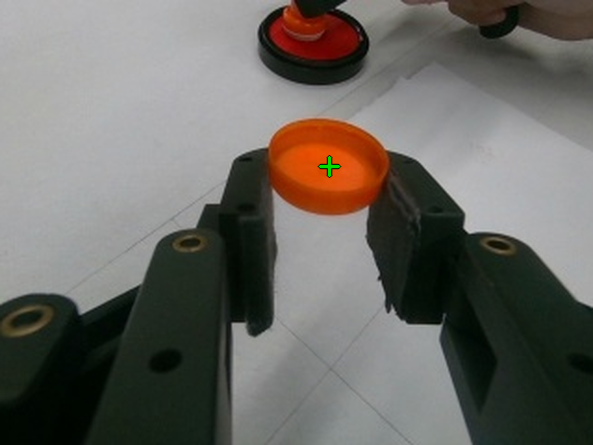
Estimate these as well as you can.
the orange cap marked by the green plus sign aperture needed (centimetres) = 3
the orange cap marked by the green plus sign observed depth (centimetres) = 11
